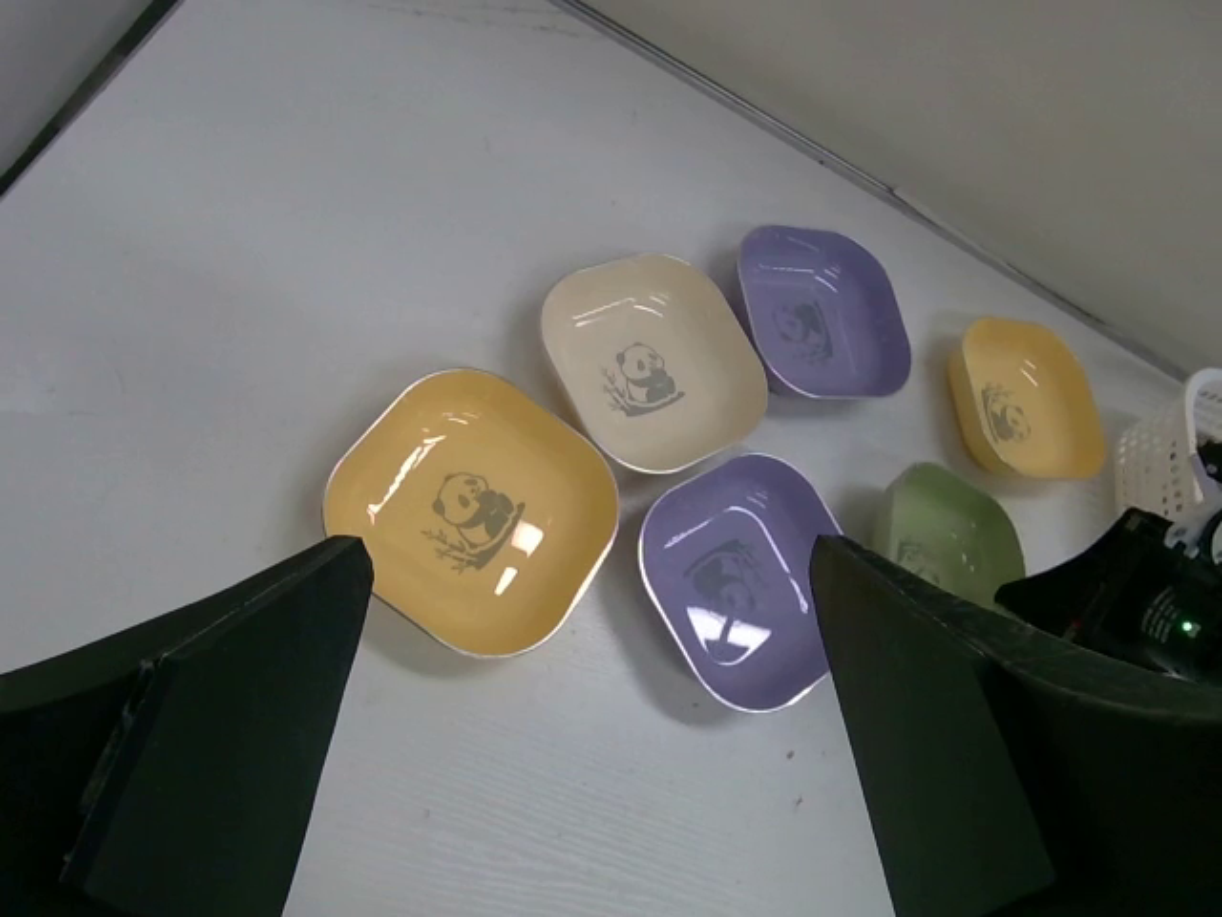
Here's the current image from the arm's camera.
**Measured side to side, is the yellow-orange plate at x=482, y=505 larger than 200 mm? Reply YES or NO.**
NO.

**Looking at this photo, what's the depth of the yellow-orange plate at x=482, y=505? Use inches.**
16.6 in.

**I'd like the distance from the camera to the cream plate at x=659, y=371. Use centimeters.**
50.4 cm.

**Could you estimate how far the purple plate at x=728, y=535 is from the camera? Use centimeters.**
48.0 cm.

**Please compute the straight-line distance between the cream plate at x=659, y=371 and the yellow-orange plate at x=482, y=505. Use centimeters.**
15.8 cm.

